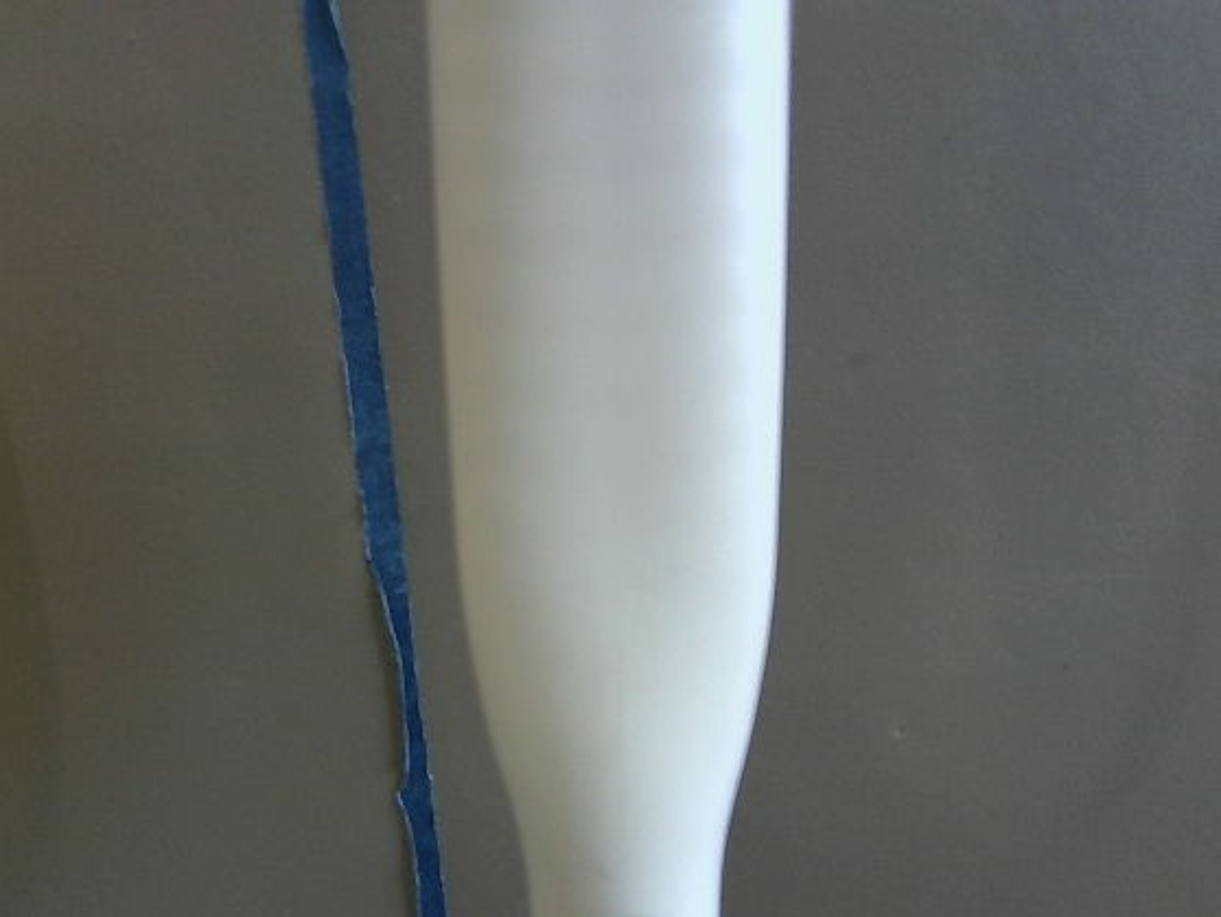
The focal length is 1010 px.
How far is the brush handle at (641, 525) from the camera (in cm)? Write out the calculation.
True span ≈ 4.0 cm
Opposite edges: (458, 525), (775, 525)
Span in pixels = 775 − 458 = 317 px
Distance from the camera = focal length × true span / span in pixels = 1010 × 4.0 / 317 = 12.7 cm
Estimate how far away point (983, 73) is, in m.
0.217
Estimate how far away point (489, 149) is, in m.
0.125
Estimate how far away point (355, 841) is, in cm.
27.8
